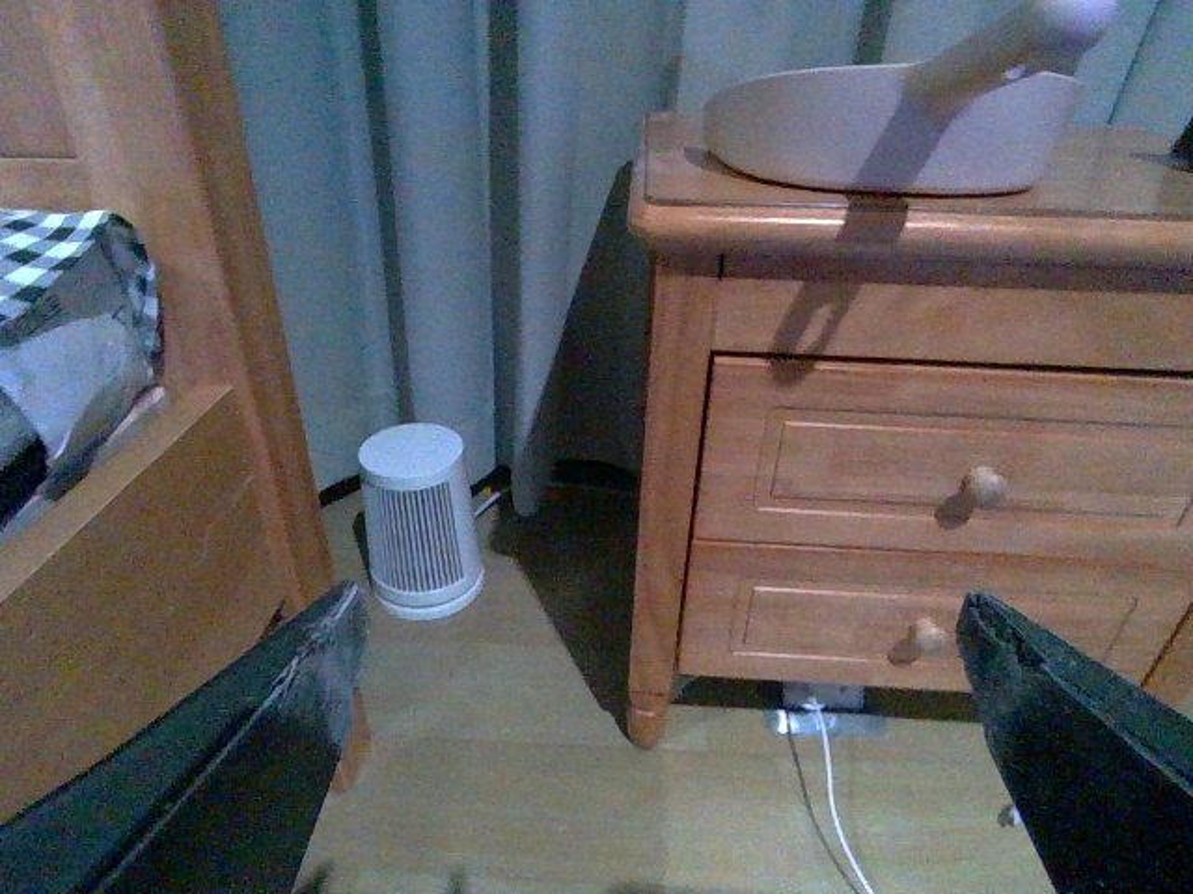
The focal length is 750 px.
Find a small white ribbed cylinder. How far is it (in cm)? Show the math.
Location: (420, 520)
Opposite edges: (408, 423), (432, 619)
Size in the image = √((432 - 408)² + (619 - 423)²) = 197 px
Physical size ≈ 22.0 cm
Distance from the camera = focal length × physical size / size in the image = 750 × 22.0 / 197 = 83.8 cm
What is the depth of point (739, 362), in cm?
43.8
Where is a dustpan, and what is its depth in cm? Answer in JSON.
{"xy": [877, 131], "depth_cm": 38.4}
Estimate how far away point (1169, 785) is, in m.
0.07
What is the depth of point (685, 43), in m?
0.65
